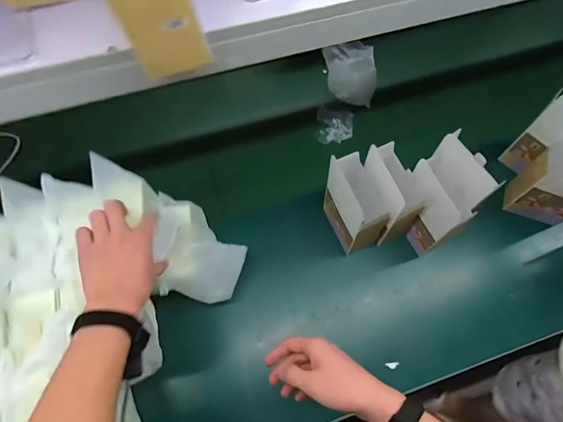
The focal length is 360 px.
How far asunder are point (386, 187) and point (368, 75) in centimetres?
41.4

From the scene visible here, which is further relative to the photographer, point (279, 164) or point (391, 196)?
point (279, 164)

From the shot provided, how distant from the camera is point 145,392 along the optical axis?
0.660 metres

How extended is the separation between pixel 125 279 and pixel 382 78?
98.8 cm

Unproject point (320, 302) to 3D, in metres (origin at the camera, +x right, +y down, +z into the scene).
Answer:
(0.079, 0.181, 0.710)

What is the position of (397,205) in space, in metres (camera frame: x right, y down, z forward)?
(0.188, -0.008, 0.569)

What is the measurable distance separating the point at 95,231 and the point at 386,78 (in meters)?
0.970

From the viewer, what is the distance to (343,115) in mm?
885

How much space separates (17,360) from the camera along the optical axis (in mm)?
503

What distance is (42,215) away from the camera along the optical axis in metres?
0.568

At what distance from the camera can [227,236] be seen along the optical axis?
0.759 meters

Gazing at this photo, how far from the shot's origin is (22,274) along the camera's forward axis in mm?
544

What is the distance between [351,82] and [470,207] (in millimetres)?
452

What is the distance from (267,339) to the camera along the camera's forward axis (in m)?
0.701

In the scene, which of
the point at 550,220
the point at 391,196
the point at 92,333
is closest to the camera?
the point at 92,333

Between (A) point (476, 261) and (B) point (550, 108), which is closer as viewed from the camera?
(B) point (550, 108)

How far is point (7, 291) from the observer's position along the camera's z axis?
1.760ft

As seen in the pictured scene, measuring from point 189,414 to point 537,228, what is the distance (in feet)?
2.623

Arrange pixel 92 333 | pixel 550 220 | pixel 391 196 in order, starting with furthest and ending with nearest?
pixel 550 220, pixel 391 196, pixel 92 333

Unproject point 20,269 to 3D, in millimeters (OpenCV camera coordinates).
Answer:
(-365, 82, 545)

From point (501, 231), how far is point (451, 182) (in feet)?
0.820

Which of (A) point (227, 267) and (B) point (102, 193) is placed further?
(A) point (227, 267)

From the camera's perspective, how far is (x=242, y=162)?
0.778 metres
